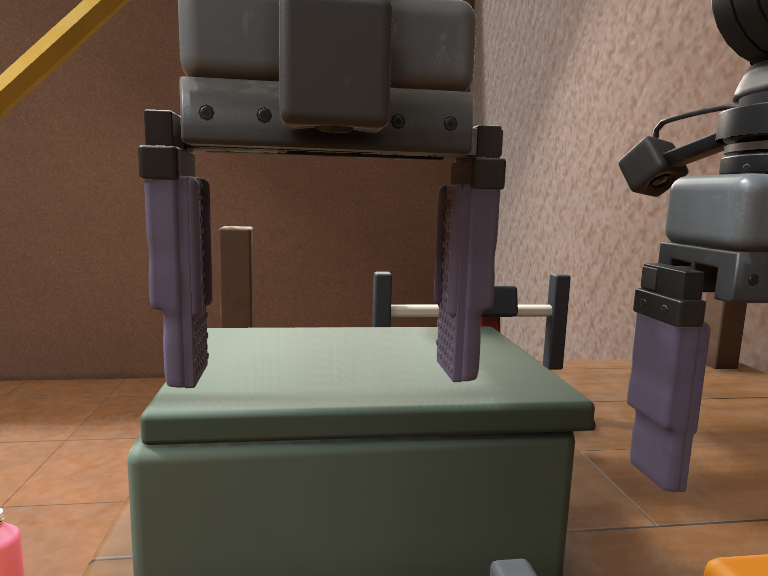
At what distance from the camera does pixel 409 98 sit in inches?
7.14

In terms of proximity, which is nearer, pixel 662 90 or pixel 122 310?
pixel 662 90

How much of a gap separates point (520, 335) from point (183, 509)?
185.4cm

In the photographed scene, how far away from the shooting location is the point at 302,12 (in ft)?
0.499

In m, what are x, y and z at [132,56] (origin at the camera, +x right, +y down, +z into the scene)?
(-1.147, -1.056, 2.520)

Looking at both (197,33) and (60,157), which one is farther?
(60,157)

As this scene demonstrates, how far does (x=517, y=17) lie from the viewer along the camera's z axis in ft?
6.989

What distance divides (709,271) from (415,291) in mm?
2657

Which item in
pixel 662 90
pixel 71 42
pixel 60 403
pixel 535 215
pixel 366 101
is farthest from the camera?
pixel 60 403

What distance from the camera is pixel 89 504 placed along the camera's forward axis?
65.84 inches

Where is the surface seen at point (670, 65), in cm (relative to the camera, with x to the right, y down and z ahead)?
(63.7, -49.5, 122.9)

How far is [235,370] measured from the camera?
42.3 centimetres

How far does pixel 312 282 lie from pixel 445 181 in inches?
33.47

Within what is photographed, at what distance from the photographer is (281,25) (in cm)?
15.3

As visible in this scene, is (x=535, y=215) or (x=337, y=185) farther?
(x=337, y=185)

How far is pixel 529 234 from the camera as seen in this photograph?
200.5cm

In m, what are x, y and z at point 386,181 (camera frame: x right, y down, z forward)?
(0.013, -0.534, 2.772)

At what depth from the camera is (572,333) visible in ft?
5.502

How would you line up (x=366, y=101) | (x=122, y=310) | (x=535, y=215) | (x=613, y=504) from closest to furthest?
(x=366, y=101) → (x=613, y=504) → (x=535, y=215) → (x=122, y=310)

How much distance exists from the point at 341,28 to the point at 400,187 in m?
2.670

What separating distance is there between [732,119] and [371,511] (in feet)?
0.988

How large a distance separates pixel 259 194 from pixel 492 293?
2617 millimetres

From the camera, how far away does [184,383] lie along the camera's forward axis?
0.646 ft
